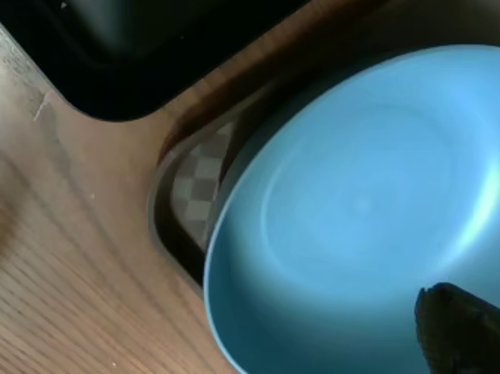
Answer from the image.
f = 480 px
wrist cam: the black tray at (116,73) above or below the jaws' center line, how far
up: 7mm
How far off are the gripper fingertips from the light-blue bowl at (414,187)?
about 216mm
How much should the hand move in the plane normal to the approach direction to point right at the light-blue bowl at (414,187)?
right: 125mm; down: 70mm
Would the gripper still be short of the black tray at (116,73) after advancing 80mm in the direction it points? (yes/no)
yes
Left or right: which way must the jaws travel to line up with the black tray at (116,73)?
left
